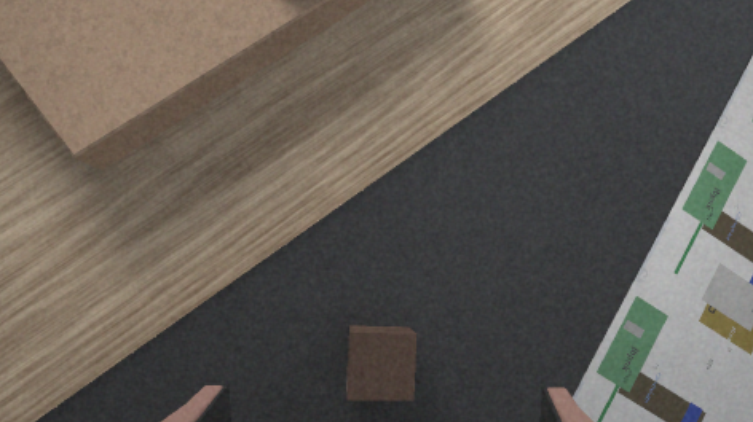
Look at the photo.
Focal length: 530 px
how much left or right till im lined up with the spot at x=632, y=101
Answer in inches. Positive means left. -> -3.8
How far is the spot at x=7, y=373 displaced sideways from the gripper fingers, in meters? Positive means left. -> 0.125
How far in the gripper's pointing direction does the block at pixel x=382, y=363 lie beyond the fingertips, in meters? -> 0.033
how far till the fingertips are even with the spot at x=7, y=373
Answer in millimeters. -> 33
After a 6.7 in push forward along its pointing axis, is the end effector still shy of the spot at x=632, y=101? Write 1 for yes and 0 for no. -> 0
